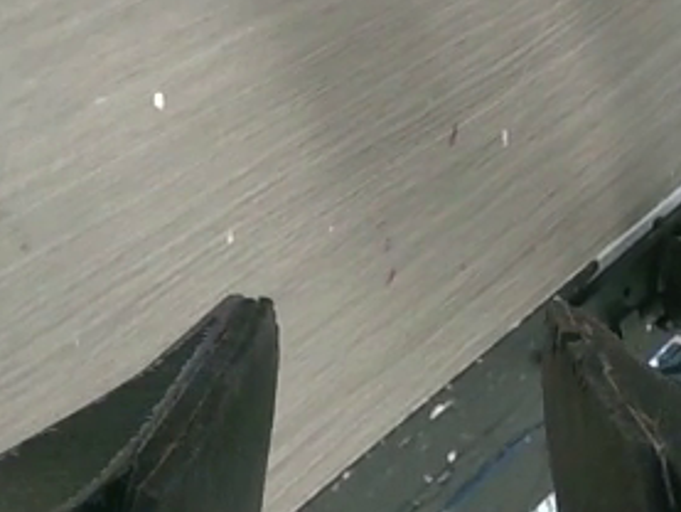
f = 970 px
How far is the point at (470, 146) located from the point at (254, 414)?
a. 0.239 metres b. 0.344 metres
b
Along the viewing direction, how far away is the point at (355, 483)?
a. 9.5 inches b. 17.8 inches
b
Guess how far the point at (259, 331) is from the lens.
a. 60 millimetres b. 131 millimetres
b
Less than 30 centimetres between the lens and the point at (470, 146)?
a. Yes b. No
b
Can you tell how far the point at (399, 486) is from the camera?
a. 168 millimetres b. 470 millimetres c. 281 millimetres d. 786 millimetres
b
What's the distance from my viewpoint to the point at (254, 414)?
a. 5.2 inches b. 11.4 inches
a
